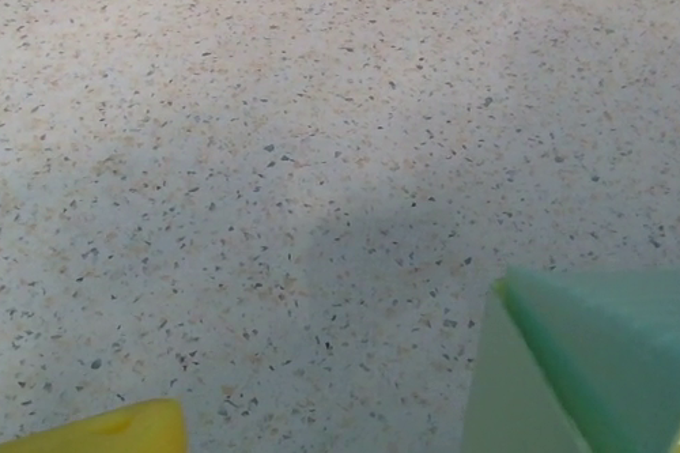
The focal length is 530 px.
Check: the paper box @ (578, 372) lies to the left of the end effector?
no
